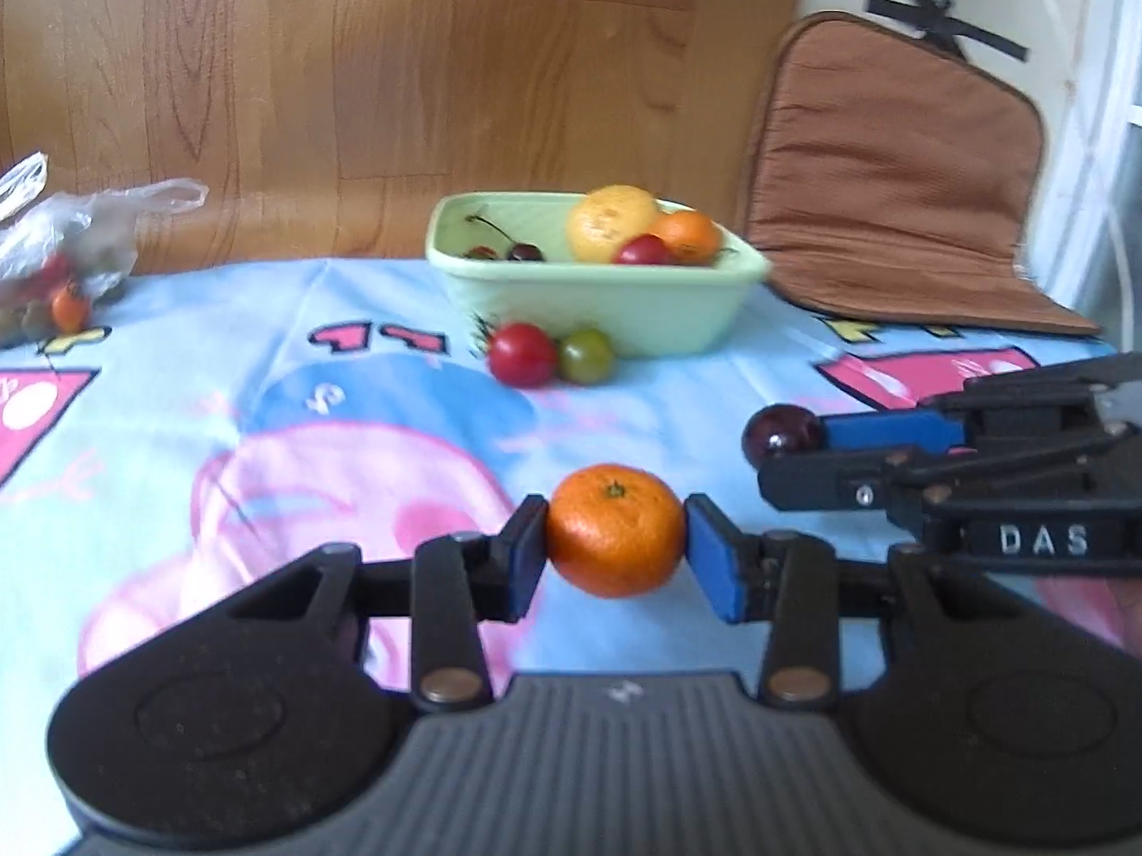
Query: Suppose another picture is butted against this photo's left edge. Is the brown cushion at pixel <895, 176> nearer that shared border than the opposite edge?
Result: no
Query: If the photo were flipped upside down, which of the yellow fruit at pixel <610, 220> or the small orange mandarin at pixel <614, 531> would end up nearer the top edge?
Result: the small orange mandarin
